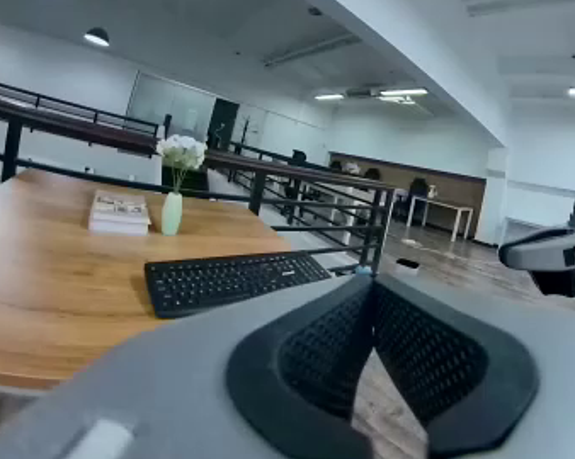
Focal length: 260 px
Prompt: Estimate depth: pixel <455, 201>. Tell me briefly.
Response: Pixel <455, 201> sits about 4.88 m away.

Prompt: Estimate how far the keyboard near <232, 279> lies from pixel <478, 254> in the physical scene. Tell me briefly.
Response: Somewhere around 4.82 m.

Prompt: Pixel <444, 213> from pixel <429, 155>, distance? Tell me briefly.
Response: Close to 1.43 m.

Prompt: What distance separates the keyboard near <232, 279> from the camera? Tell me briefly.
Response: Depth: 0.63 m.

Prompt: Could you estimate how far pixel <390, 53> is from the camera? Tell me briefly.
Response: About 1.76 m from the camera.

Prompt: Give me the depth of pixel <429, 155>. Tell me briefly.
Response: Its depth is about 5.15 m.

